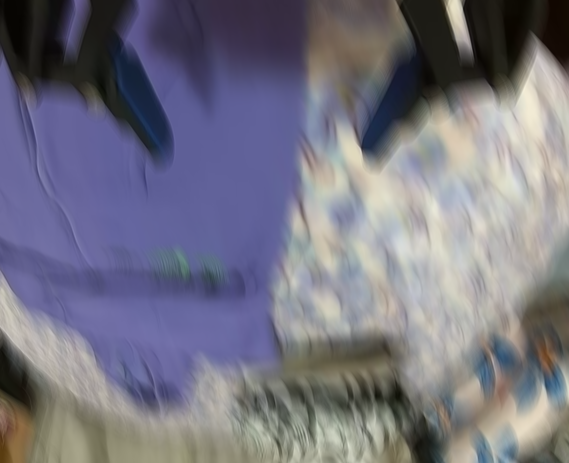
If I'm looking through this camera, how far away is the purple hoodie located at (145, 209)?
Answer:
About 22.1cm.
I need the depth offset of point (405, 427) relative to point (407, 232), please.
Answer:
It's 70.5cm farther away.
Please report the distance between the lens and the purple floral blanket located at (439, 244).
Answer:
That's 27.7cm.
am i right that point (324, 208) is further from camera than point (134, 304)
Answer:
no
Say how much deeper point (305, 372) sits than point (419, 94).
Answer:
32.2cm, approximately.
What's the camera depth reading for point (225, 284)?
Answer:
28.6cm.
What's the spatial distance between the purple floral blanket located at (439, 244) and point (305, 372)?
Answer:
Just about 28.1cm.
